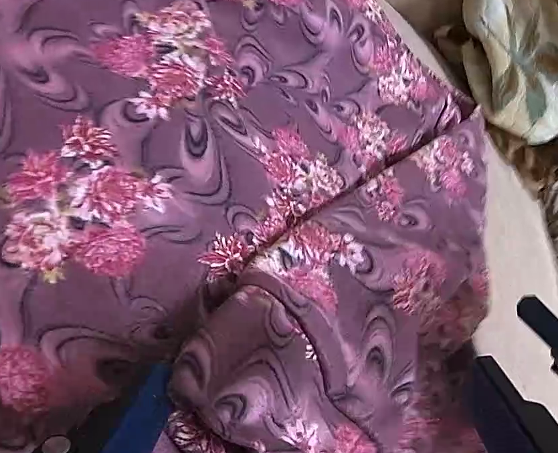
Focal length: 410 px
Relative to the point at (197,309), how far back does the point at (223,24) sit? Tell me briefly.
The point at (223,24) is farther from the camera than the point at (197,309) by 0.042 m.

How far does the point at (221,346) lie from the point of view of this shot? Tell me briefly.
Measured from the camera, the point at (221,346) is 0.114 m away.

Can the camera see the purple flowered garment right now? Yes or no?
Yes.

